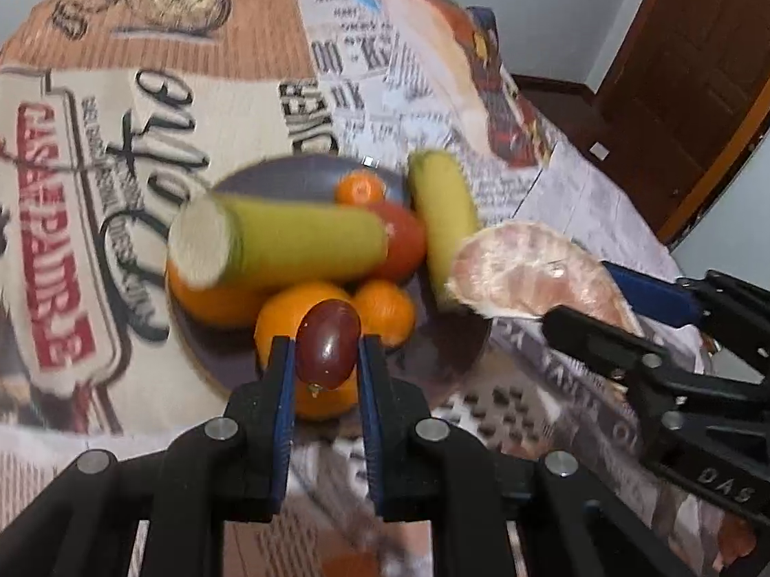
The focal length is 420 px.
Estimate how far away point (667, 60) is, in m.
1.36
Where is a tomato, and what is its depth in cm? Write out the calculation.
Location: (401, 238)
Edges: (391, 200), (398, 281)
Apparent size = sqrt((398 - 391)^2 + (281 - 200)^2) = 81 px
True size: about 4.7 cm
Depth = focal length * true size / apparent size = 420 * 4.7 / 81 = 24.4 cm
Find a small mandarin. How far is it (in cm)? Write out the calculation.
Location: (360, 190)
Edges: (336, 187), (386, 187)
Apparent size = 386 - 336 = 50 px
True size: about 3.3 cm
Depth = focal length * true size / apparent size = 420 * 3.3 / 50 = 27.7 cm
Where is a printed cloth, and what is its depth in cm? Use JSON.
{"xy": [54, 183], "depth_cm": 27.0}
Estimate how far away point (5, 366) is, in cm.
17.1
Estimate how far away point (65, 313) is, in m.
0.21
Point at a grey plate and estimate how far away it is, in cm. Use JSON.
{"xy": [456, 359], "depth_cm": 22.5}
